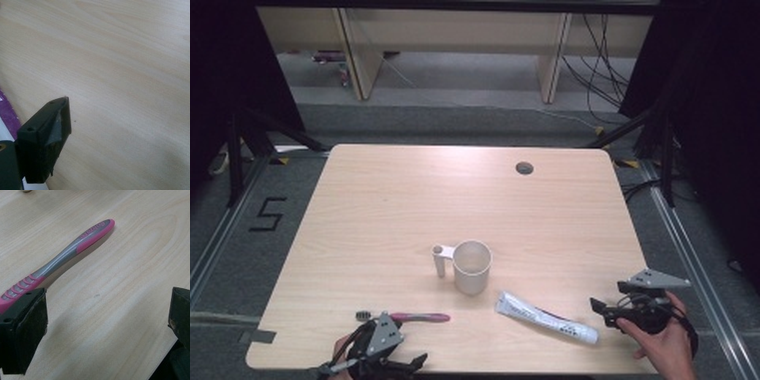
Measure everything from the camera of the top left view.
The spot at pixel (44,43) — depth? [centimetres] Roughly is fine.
20 cm.
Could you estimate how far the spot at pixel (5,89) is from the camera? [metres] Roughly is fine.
0.18 m.
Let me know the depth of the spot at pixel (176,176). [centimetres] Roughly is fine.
11 cm.
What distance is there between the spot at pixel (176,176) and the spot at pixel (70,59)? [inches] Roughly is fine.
6 in.
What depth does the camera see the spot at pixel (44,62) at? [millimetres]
184 mm.
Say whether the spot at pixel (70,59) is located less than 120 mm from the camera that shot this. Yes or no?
No.
